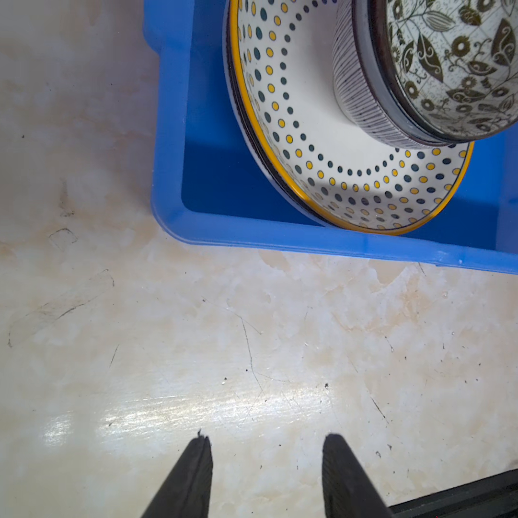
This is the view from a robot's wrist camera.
The side of the gripper that the dotted plate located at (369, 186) is on is the right.
In the tool frame, the up-or-down offset from the tool line to the dotted plate is 1.4 inches up.
Projected onto the approach axis, the distance from the fingertips to the dotted plate comes to 7.2 inches.
